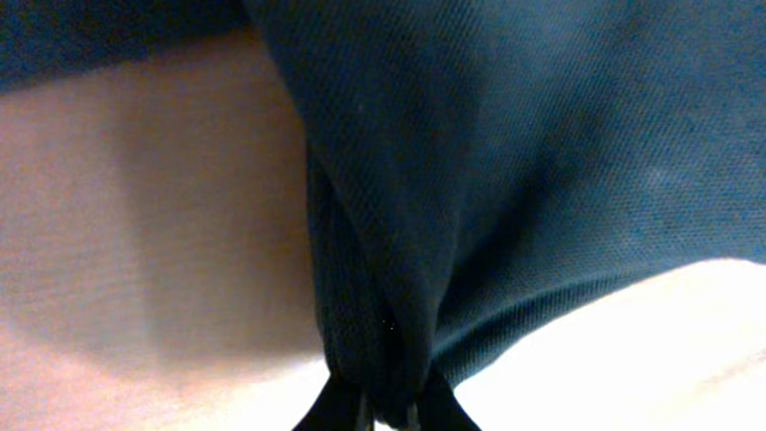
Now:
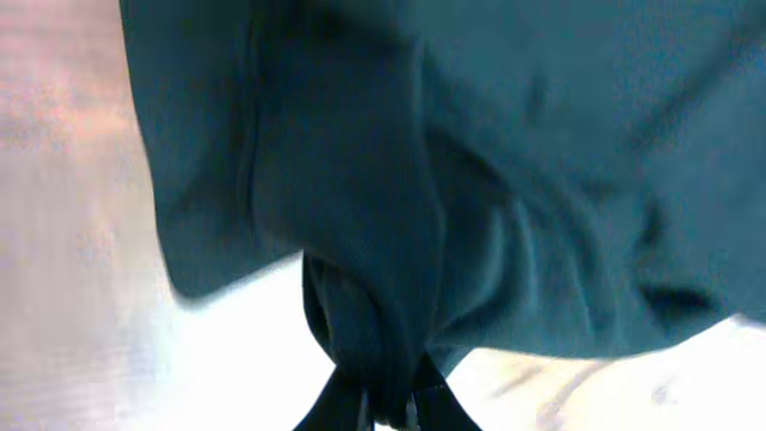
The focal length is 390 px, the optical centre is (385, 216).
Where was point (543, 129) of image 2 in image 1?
out of view
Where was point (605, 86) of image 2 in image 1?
out of view
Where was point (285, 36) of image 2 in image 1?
out of view
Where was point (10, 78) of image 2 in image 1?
out of view
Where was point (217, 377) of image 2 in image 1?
[116, 365]
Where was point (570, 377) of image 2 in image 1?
out of view
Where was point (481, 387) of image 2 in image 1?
[692, 352]
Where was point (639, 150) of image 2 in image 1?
out of view
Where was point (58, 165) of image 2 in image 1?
out of view
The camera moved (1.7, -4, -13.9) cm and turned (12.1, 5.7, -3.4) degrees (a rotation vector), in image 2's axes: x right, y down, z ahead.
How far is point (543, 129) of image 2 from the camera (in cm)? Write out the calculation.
Match in image 1: out of view, so can't triangulate
Depth ≈ 23.0 cm
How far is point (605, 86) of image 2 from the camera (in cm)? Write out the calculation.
Match in image 1: out of view, so can't triangulate
Depth ≈ 23.3 cm
